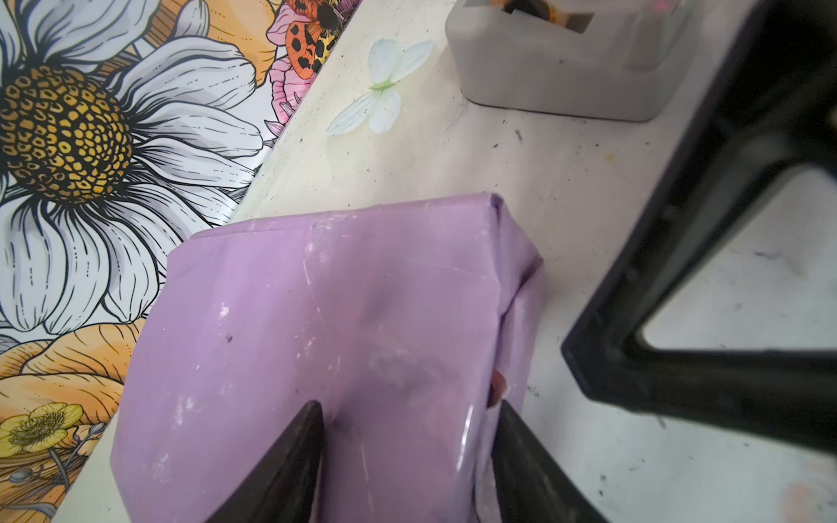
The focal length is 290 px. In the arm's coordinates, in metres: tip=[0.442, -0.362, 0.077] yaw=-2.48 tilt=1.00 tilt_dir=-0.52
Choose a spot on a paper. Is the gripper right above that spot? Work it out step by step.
Paper: at (339, 307)
Going straight down, the gripper lands at: (405, 422)
Gap right in the image ≈ -0.015 m
Gap up in the image ≈ 0.033 m
Image right, in the arm's axes = (cos(yaw), sin(yaw)) = (cos(-2.48), sin(-2.48)) = (-0.789, -0.614)
Image up, in the arm's axes = (-sin(yaw), cos(yaw)) = (0.614, -0.789)
Move = gap right × image right + gap up × image up = -0.015 × (-0.789, -0.614) + 0.033 × (0.614, -0.789) = (0.032, -0.017) m
New position = tip + move = (0.442, -0.362) + (0.032, -0.017) = (0.474, -0.379) m
Distance to move = √(0.032² + (-0.017)²) = 0.036 m
Lined up (within 0.02 m)? 0.036 ≥ 0.02, so no
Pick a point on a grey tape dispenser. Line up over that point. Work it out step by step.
Grey tape dispenser: at (557, 63)
Going straight down, the gripper lands at: (405, 422)
Gap right in the image ≈ 0.071 m
Gap up in the image ≈ 0.147 m
Image right, in the arm's axes = (cos(yaw), sin(yaw)) = (cos(-2.48), sin(-2.48)) = (-0.789, -0.614)
Image up, in the arm's axes = (-sin(yaw), cos(yaw)) = (0.614, -0.789)
Move = gap right × image right + gap up × image up = 0.071 × (-0.789, -0.614) + 0.147 × (0.614, -0.789) = (0.034, -0.160) m
New position = tip + move = (0.442, -0.362) + (0.034, -0.160) = (0.476, -0.522) m
Distance to move = √(0.034² + (-0.160)²) = 0.164 m
Lined up before moving (within 0.02 m)? 0.164 ≥ 0.02, so no
